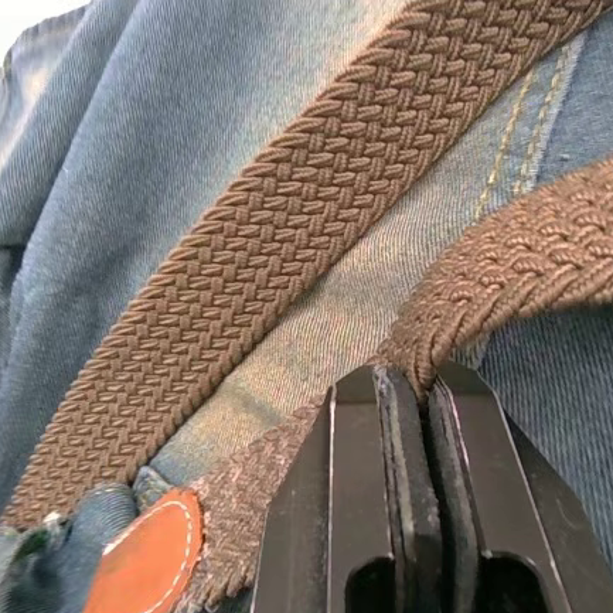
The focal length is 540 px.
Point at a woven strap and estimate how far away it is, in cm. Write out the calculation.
Location: (312, 191)
Edge pixels: (233, 183), (322, 274)
Span in pixels = √((322 − 233)² + (274 − 183)²) = 127 px
Actual span ≈ 3.0 cm
Distance = focal length × actual span ÷ span in pixels = 540 × 3.0 ÷ 127 = 12.8 cm
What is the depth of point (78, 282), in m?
0.159
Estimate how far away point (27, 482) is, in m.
0.151
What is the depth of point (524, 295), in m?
0.076
